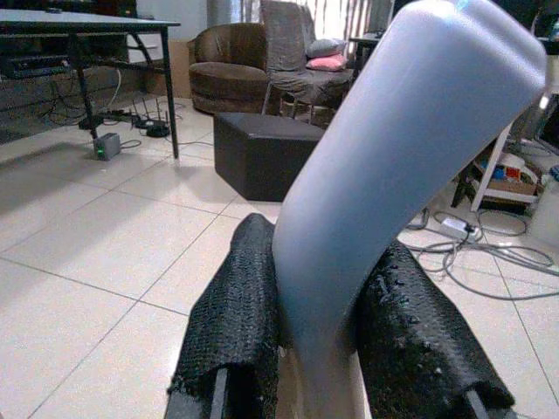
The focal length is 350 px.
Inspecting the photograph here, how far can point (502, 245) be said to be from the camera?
4.197 feet

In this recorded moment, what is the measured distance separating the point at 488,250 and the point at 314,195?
1.402 metres

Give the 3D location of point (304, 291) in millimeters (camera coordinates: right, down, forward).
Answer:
(5, 17, 69)

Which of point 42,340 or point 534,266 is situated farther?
point 534,266

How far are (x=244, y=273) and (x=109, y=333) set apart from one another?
2.953 ft

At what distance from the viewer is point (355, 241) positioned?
0.209ft

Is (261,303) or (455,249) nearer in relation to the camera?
(261,303)

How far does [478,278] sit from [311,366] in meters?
1.218

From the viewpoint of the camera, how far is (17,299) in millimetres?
890

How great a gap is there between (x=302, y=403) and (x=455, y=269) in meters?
1.207

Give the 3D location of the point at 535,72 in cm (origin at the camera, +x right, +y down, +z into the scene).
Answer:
(4.5, -2.4, 6.3)

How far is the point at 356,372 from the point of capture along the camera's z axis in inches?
3.27

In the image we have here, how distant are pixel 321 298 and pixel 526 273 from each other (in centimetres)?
135.1

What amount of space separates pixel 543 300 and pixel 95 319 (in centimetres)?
123.8

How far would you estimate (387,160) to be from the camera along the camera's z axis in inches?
2.38

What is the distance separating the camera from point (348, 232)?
63mm

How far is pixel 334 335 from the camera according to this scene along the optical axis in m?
0.073

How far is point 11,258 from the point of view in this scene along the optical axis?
102.1 cm

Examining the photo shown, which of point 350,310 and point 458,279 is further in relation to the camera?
point 458,279

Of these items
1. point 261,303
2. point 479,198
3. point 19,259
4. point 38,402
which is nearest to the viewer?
point 261,303

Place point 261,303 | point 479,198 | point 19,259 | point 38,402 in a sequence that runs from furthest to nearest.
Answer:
1. point 479,198
2. point 19,259
3. point 38,402
4. point 261,303

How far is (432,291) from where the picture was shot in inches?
2.57

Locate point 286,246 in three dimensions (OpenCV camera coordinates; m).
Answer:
(0.001, 0.008, 0.071)
